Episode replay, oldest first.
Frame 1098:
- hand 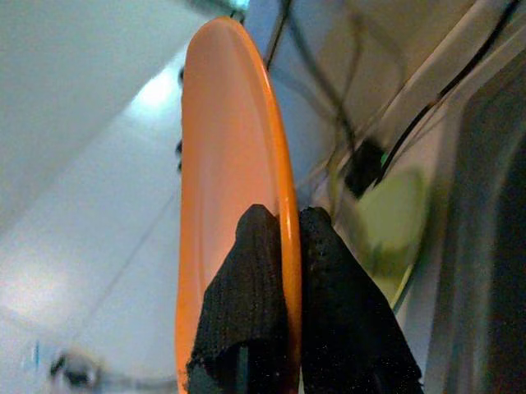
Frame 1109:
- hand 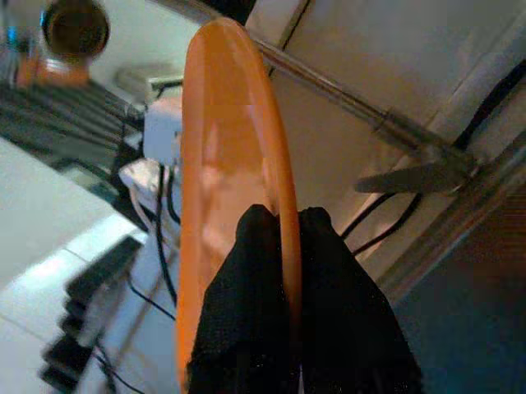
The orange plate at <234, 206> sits 183mm from the camera.
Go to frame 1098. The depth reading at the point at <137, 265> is 780mm.
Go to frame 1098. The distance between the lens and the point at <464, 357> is 174mm.
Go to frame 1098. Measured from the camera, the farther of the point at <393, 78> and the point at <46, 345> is the point at <46, 345>.
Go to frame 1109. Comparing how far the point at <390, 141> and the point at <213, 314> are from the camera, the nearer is the point at <213, 314>.
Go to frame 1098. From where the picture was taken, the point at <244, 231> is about 80mm away.
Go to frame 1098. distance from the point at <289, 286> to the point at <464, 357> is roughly 162mm
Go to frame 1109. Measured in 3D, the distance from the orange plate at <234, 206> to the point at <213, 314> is 122mm.
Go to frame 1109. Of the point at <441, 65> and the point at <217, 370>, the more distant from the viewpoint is the point at <441, 65>.
